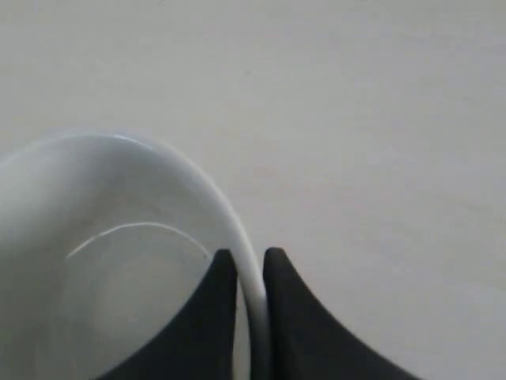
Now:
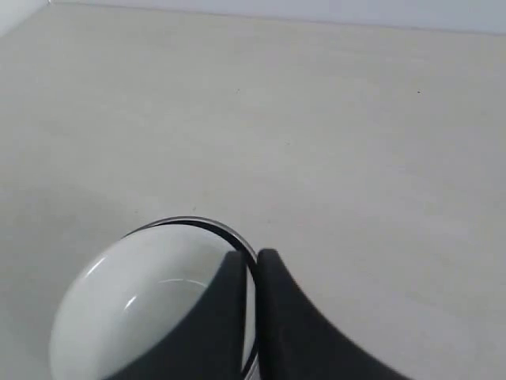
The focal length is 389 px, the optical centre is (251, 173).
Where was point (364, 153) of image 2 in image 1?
[352, 66]
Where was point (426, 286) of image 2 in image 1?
[462, 254]
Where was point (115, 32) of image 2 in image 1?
out of view
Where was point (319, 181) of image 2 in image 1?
[298, 120]
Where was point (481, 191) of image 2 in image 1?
out of view
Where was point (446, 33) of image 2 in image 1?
out of view
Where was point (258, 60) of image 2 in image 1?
out of view
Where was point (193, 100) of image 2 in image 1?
[100, 18]
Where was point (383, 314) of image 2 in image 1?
[412, 301]
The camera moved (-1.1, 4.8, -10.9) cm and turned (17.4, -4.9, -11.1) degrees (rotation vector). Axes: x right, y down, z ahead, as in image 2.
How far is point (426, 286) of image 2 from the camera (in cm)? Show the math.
In image 1: (462, 254)
Lens distortion: small
Without the rotation = (462, 254) rotated by (-17.4, 4.9, 11.1) degrees = (506, 452)
Shift in y = 452 - 286 = 166 px
Pixels from centre = 452 - 173 = 279 px
Depth = (focal length * move down - pixels from centre * move ahead) / shift = (389 * 4.8 - 279 * (-10.9)) / 166 = (1867.2 - (-3041.1)) / 166 = 4908.3 / 166 = 29.6 cm
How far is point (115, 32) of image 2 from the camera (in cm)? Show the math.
In image 1: out of view, so can't triangulate
Depth by eye ~ 70.7 cm
